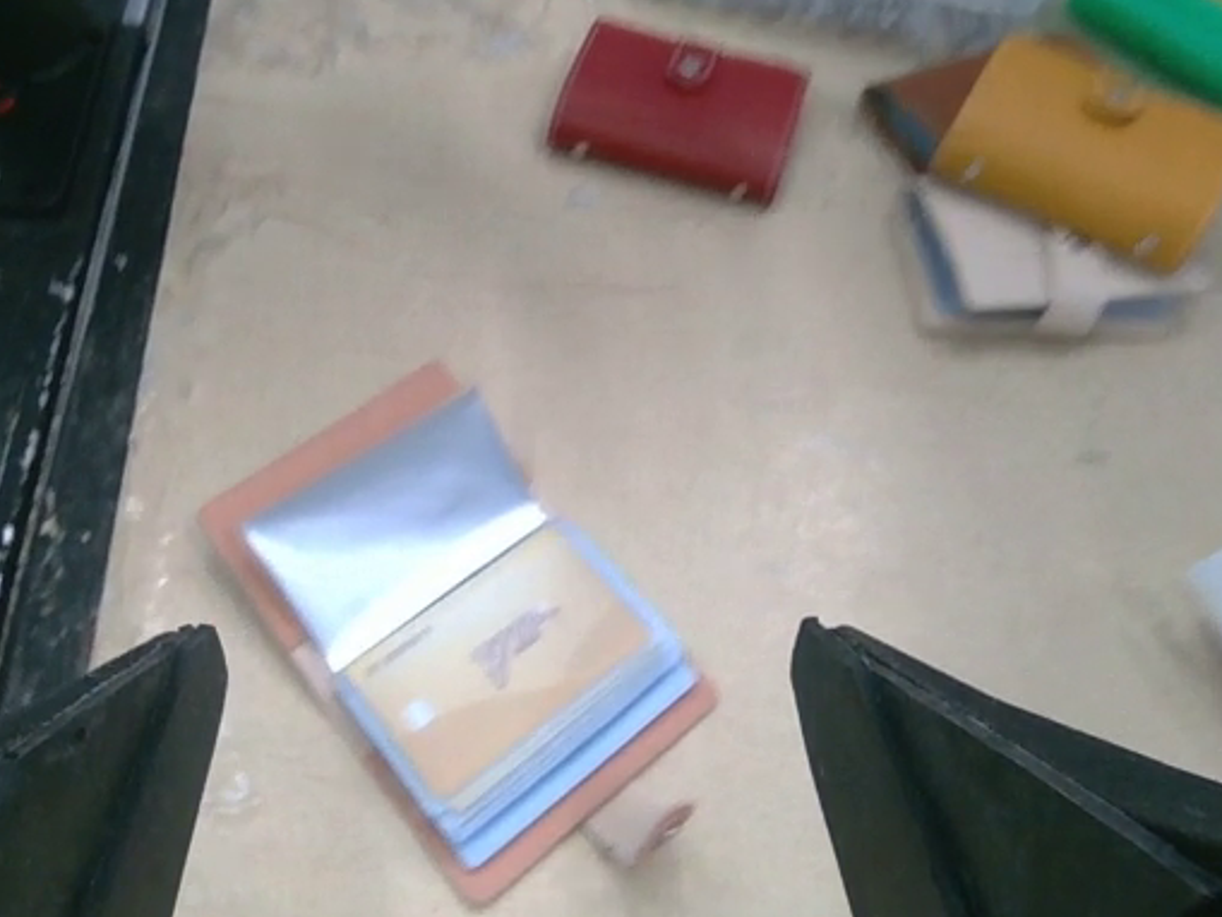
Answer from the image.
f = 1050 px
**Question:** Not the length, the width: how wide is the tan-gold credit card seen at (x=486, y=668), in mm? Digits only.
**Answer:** 54

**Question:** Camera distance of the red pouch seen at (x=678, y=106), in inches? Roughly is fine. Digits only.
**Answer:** 18

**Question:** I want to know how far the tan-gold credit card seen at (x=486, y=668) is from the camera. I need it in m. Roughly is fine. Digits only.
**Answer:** 0.33

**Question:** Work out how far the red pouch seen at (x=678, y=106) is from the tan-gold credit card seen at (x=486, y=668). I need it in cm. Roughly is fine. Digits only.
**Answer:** 27

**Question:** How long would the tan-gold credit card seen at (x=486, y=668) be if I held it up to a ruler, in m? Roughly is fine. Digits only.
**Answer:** 0.09

